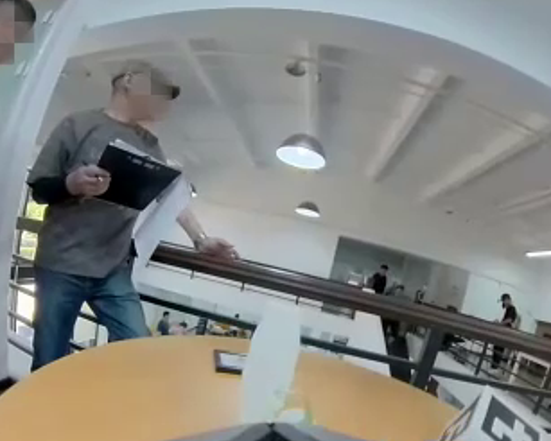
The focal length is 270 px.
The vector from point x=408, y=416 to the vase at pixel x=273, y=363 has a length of 32 cm.
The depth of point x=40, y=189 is 60 cm.
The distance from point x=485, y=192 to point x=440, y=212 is 93 cm.
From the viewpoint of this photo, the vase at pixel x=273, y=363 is 23 cm away.
